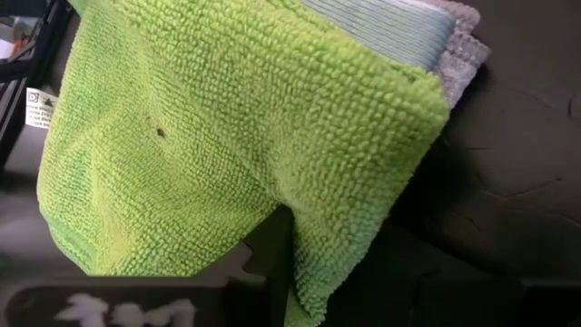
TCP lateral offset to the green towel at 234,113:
2.9 centimetres to the left
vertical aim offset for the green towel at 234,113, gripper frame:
3.8 centimetres up
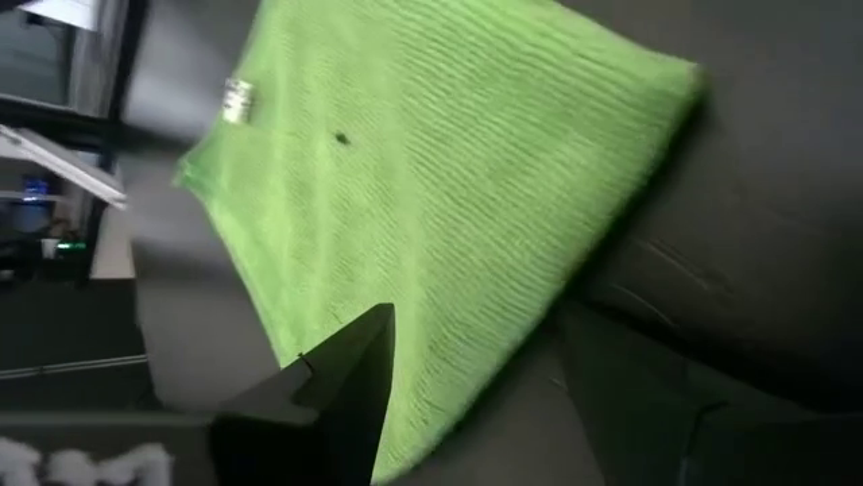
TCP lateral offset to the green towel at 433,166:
1.1 centimetres to the left
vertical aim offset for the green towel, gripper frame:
3.1 centimetres up
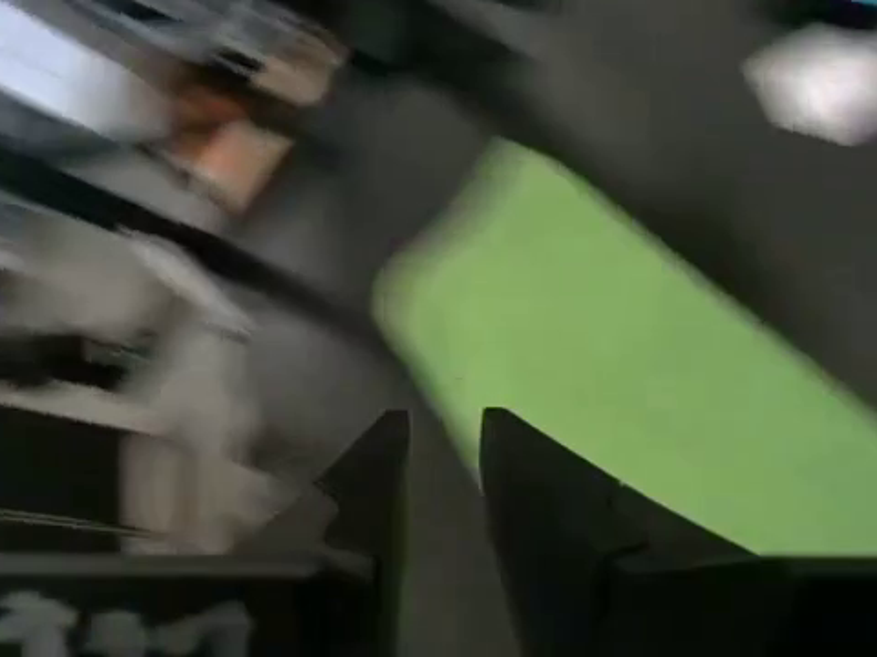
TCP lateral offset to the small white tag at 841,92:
19.8 centimetres to the right
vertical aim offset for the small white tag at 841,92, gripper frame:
6.4 centimetres up
